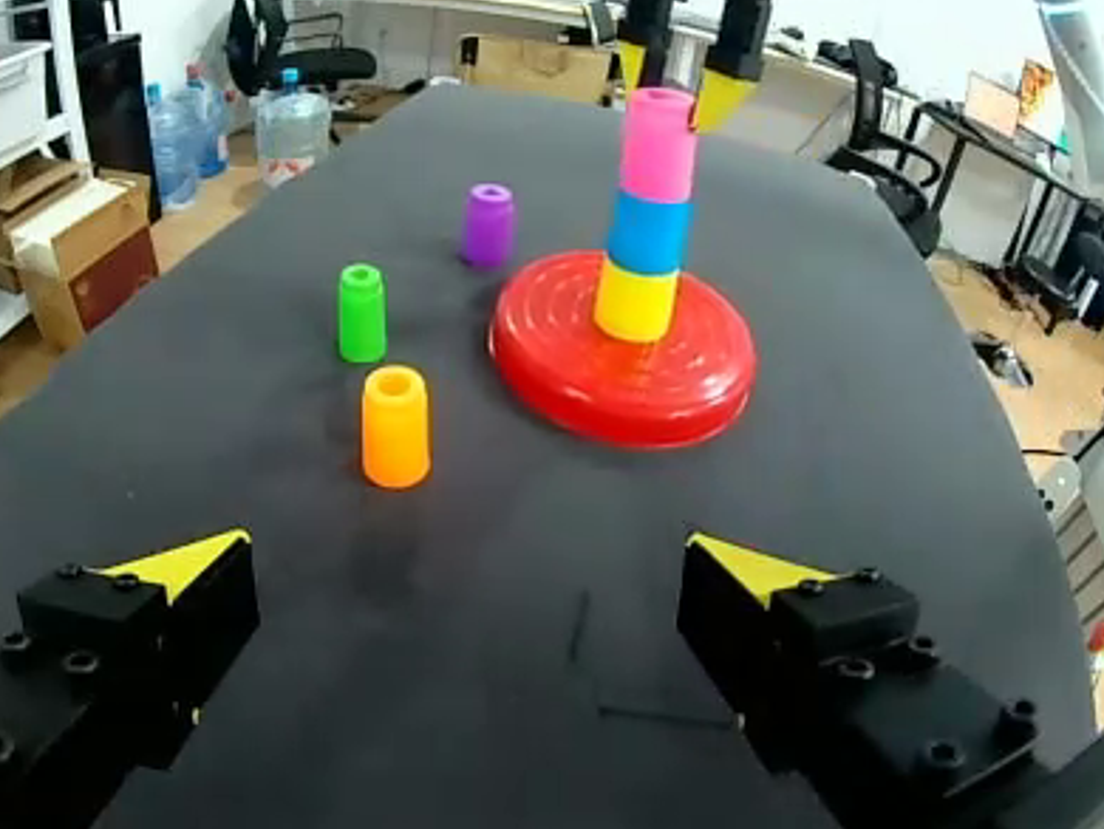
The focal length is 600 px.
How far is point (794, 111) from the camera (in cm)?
239.2
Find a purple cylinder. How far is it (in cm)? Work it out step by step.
Pixel: (488, 244)
Opposite edges: (488, 185), (488, 267)
Size in pixels = 267 - 185 = 82 px
Physical size ~ 6.3 cm
Distance = focal length * physical size / size in pixels = 600 * 6.3 / 82 = 46.1 cm
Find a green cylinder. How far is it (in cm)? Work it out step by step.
Pixel: (360, 281)
Opposite edges: (363, 264), (363, 363)
Size in pixels = 363 - 264 = 99 px
Physical size ~ 5.9 cm
Distance = focal length * physical size / size in pixels = 600 * 5.9 / 99 = 35.8 cm
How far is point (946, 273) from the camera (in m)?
2.357
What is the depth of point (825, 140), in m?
2.398
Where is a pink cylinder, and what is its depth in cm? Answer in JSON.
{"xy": [658, 125], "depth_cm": 28.1}
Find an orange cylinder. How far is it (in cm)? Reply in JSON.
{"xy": [394, 408], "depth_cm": 25.5}
